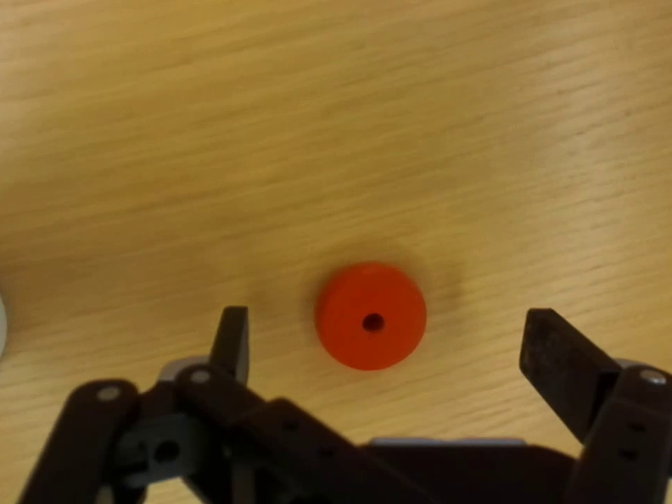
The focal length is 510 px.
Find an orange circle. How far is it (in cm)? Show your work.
Position in the image: (370, 303)
Opposite edges: (316, 316), (425, 316)
Size in the image = 425 − 316 = 109 px
Actual size ≈ 3.6 cm
Depth = focal length × actual size / size in the image = 510 × 3.6 / 109 = 16.8 cm
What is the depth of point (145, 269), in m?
0.165
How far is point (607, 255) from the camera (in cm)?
18.0
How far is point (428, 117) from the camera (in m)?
0.159
